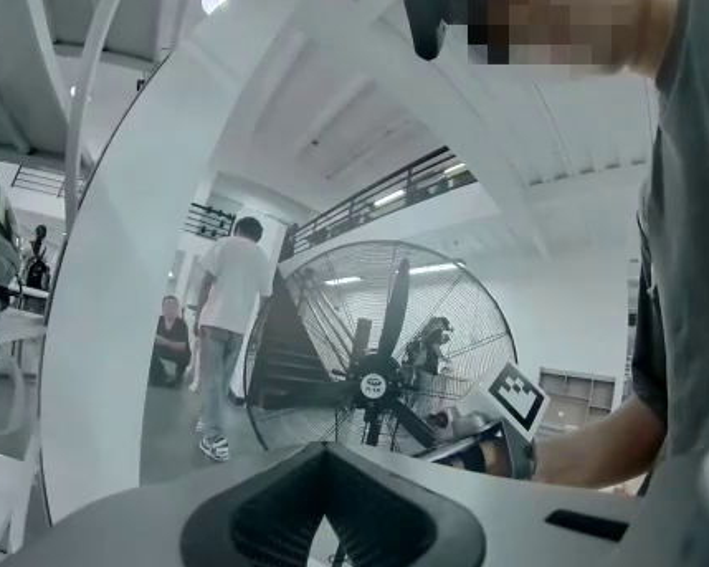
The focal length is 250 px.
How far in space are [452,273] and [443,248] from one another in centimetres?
350.2

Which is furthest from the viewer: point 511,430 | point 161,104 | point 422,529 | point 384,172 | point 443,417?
point 384,172

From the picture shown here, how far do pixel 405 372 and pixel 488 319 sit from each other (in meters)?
0.264

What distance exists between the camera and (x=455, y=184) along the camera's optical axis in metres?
3.301

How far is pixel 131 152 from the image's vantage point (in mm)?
399

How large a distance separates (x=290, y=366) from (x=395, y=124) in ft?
11.635

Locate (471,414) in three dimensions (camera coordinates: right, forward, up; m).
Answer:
(0.113, 0.207, -0.119)

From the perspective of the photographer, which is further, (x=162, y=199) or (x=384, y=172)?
(x=384, y=172)

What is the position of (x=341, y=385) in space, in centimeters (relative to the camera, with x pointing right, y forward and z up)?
(-3.2, 64.4, -28.1)

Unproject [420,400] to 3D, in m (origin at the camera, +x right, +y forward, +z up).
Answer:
(0.185, 0.622, -0.311)

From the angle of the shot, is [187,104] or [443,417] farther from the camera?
[187,104]

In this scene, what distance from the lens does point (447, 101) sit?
1612 mm

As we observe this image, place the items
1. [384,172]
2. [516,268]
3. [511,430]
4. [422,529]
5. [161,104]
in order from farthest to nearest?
[384,172], [516,268], [161,104], [511,430], [422,529]

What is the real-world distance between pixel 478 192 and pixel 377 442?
2967 mm

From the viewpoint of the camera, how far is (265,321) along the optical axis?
707 mm

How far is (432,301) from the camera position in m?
0.670

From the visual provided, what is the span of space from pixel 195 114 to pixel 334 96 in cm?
299.2

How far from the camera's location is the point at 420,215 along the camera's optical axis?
3395 mm

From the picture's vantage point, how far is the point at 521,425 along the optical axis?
0.568ft

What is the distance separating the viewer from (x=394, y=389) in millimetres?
641

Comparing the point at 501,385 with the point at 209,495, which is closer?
the point at 209,495

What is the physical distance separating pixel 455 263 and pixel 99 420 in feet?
3.096

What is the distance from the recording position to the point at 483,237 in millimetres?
3507
